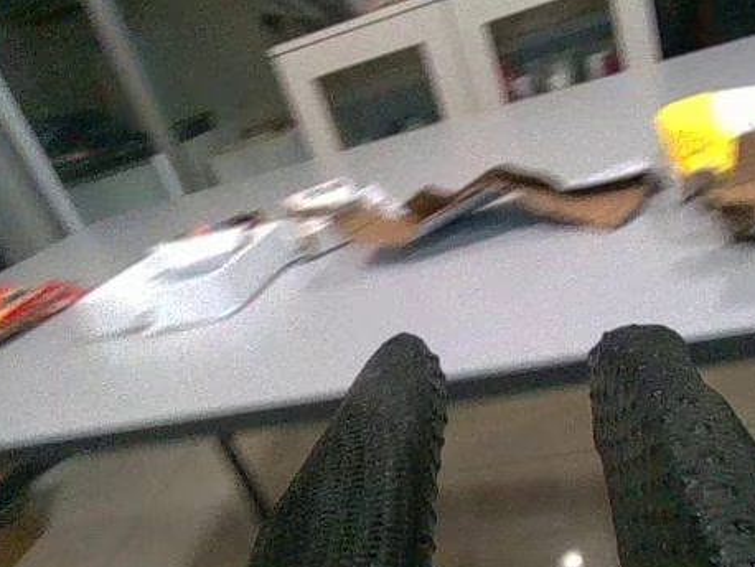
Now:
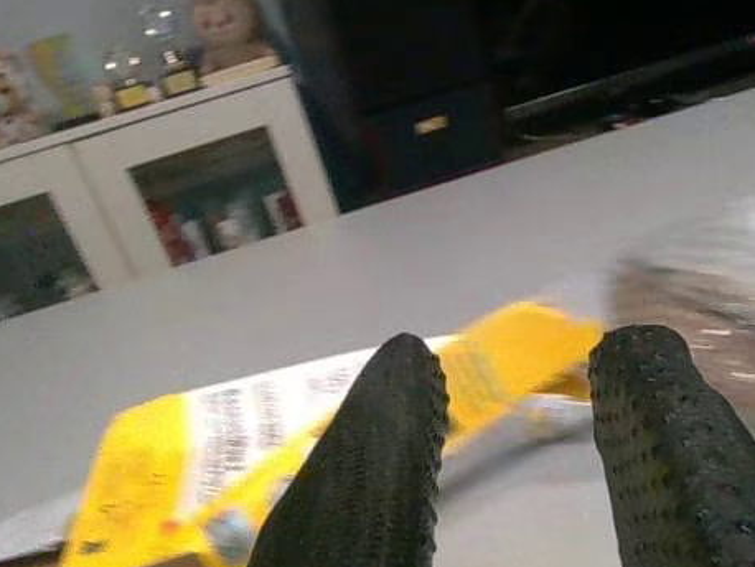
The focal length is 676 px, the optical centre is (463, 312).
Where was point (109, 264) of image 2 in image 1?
[460, 107]
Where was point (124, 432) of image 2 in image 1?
[663, 117]
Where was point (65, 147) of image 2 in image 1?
[441, 2]
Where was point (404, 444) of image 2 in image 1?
on the gripper
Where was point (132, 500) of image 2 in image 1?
[689, 144]
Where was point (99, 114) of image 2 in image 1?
out of view
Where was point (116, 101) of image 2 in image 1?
out of view
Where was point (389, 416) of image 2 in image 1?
on the gripper
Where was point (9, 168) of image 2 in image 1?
[397, 20]
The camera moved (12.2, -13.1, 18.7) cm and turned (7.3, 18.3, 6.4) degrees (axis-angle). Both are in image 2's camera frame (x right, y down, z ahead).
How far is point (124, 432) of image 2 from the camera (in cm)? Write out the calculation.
Same point in image 1: (663, 117)
Lens distortion: small
With the camera's turn undone = (663, 117) rotated by (-7.3, -18.3, -6.4) degrees = (423, 205)
Disparity in x = 423 - 124 = 299 px
Pixels from centre = 423 - 463 = -40 px
Depth = (focal length × move right - pixels from centre × move ahead) / disparity = (676 × 12.2 - (-40) × 18.7) / 299 = (8247.2 - (-748)) / 299 = 8995.2 / 299 = 30.1 cm
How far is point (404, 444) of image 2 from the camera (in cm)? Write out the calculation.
Same point in image 1: it moves with the camera, so can't triangulate
Estimated depth ≈ 7.4 cm
